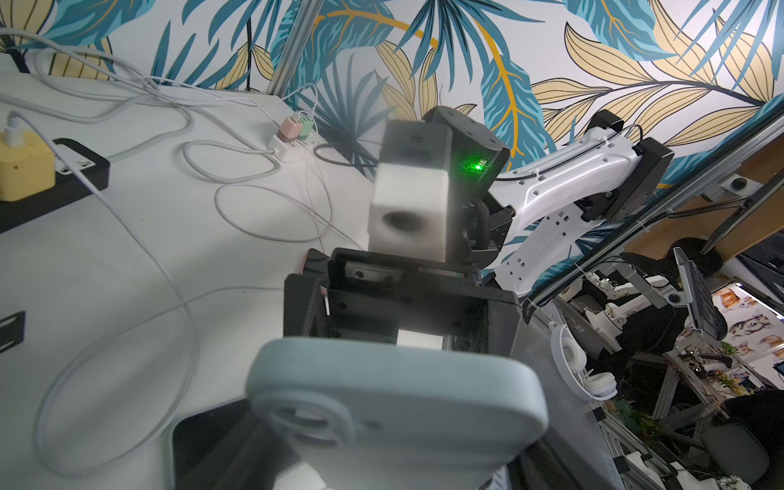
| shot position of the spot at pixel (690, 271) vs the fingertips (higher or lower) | Higher. |
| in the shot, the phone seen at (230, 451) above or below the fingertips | Below. |
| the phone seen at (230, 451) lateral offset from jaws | Left by 3.9 centimeters. |
